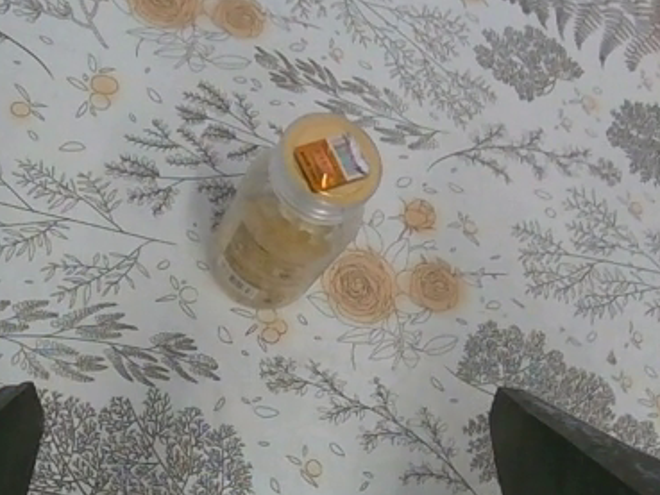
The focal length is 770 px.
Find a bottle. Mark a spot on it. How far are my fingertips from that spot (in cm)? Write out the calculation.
Where the fingertips would meet: pixel (262, 405), depth ~ 14.9 cm
Bottle: pixel (294, 218), depth ~ 27.9 cm
Ahead = object depth - fingertip depth = 27.9 - 14.9 = 13.0 cm
Right of the fingertips ~ 1.0 cm
Down from the fingertips ~ -5.1 cm
Distance = sqrt(ahead**2 + right**2 + down**2) = sqrt(13.0**2 + 1.0**2 + (-5.1)**2) = 14.0 cm
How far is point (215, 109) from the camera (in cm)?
38.6
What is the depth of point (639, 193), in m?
0.454
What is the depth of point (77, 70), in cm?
37.0
